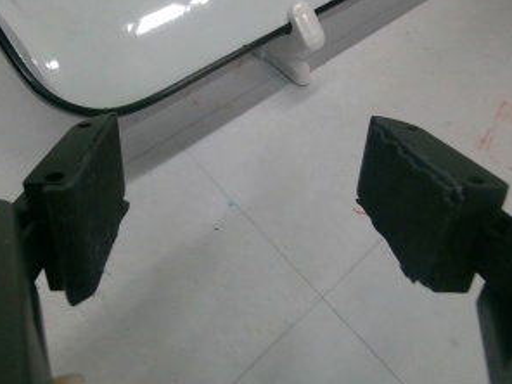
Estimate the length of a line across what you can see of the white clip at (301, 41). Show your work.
Actual size: about 3.1 cm
Edges: (281, 70), (317, 20)
Size in the image = sqrt((317 - 281)^2 + (70 - 20)^2) = 62 px
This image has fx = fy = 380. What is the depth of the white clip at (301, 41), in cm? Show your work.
Distance from the camera = focal length * actual size / size in the image = 380 * 3.1 / 62 = 19.0 cm
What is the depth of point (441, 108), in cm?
19.2
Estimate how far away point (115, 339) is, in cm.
12.4
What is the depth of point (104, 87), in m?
0.135
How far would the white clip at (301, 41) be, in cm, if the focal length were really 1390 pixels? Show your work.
Distance from the camera = focal length * actual size / size in the image = 1390 * 3.1 / 62 = 69.5 cm
